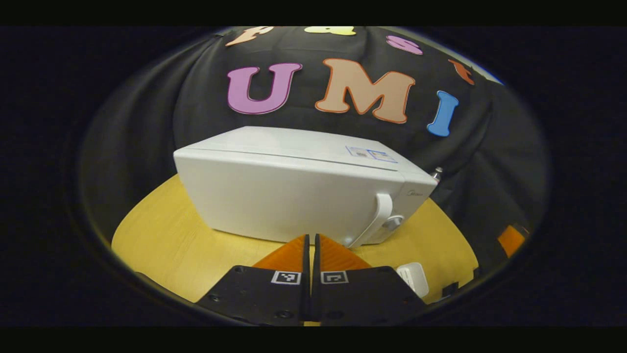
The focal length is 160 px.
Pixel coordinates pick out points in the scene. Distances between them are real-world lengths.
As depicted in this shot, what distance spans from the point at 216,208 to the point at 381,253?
35.7 centimetres

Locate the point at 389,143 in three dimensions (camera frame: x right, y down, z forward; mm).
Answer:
(296, -156, 546)

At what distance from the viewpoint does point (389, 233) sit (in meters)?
0.26

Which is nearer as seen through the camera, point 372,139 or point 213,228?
point 213,228

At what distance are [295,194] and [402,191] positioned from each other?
14.9 centimetres

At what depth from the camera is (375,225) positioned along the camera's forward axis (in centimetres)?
21.2

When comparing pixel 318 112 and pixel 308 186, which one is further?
pixel 318 112

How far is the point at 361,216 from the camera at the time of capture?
0.23 metres

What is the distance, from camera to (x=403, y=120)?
48.8 cm

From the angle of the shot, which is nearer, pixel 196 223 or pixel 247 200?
pixel 247 200

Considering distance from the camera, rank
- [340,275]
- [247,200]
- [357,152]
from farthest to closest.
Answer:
[357,152] → [247,200] → [340,275]

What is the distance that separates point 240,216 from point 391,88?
624 mm

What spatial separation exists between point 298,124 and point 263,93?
19.4 cm

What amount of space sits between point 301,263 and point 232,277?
4.8 cm

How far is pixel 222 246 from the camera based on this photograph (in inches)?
10.39

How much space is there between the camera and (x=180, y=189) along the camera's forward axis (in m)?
0.39

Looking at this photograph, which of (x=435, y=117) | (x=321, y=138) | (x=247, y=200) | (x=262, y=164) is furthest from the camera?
(x=435, y=117)

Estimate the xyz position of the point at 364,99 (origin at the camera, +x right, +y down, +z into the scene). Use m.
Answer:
(0.175, -0.312, 0.454)

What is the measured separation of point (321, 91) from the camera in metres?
0.45

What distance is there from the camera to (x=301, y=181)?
187 millimetres

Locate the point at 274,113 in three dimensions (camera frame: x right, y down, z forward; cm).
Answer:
(-14.6, -27.1, 51.6)

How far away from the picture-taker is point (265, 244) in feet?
0.98

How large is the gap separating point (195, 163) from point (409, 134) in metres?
0.68
